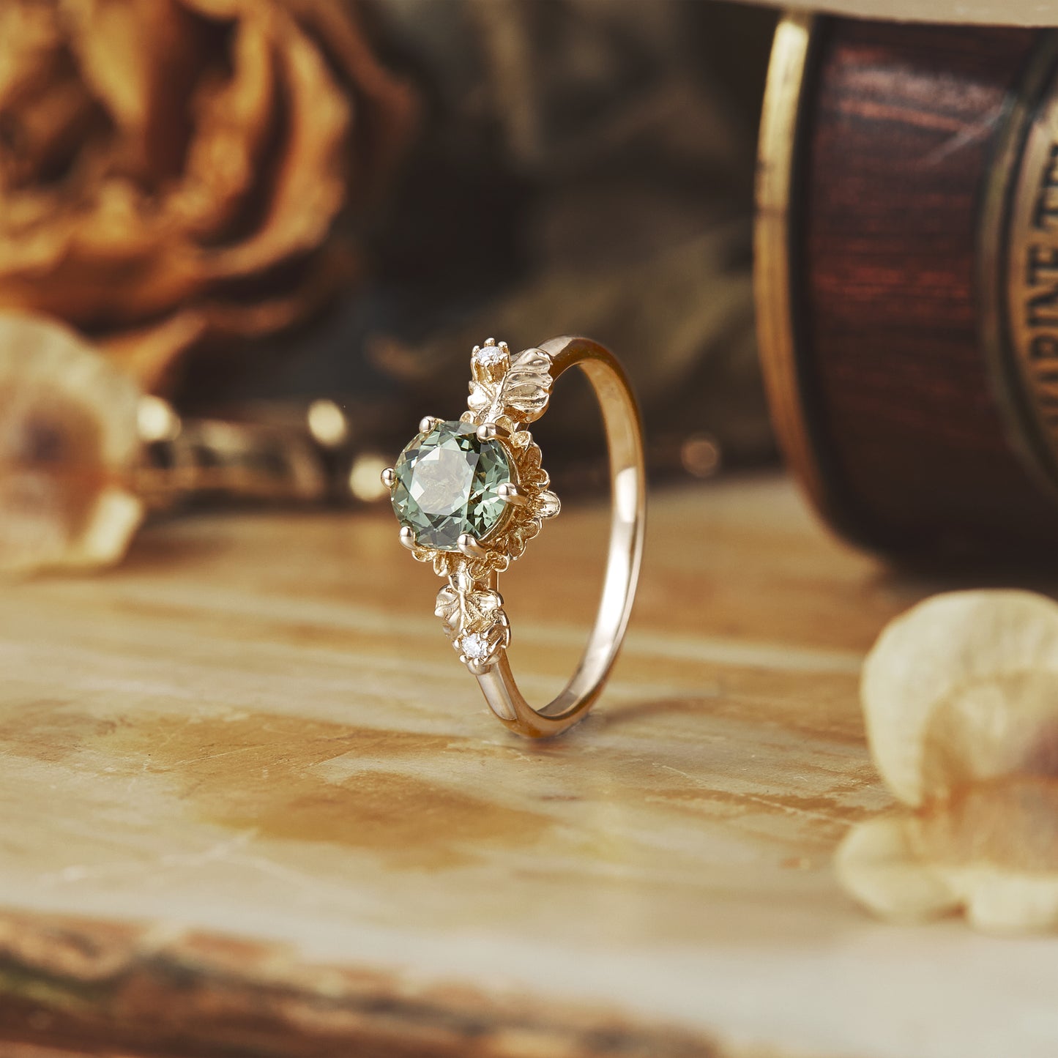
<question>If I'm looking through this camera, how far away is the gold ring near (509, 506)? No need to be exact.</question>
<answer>11 cm</answer>
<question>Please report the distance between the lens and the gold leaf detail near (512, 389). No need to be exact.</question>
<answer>11 cm</answer>
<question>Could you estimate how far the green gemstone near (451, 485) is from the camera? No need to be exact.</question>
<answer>11 cm</answer>
